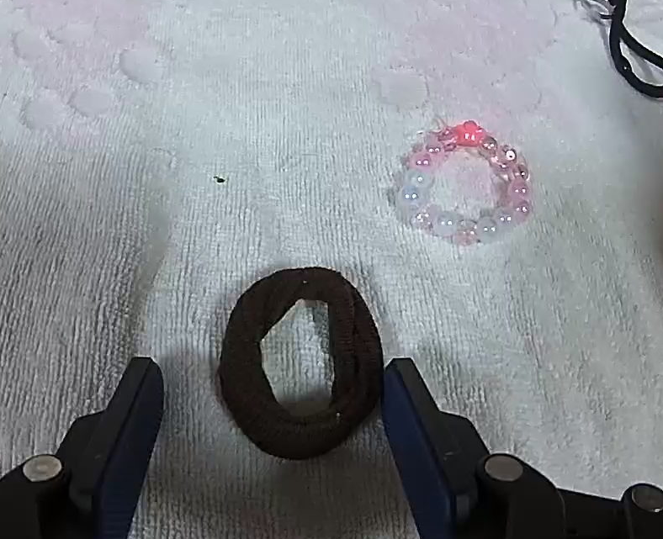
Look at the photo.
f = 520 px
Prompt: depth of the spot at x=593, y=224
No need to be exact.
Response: 7 inches

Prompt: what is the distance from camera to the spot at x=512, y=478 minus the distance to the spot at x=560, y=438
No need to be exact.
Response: -2 inches

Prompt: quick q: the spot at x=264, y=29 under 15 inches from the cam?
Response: Yep

